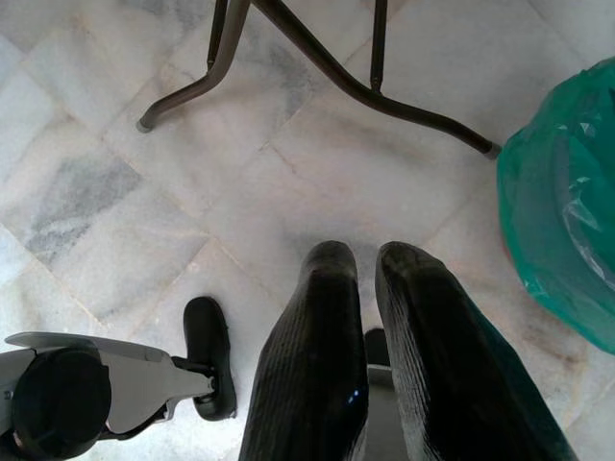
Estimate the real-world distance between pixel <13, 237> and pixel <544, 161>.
About 88.7cm, straight-line.
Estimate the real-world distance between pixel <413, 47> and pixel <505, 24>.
About 16.6cm, straight-line.
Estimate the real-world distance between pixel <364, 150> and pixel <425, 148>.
About 10.3cm, straight-line.
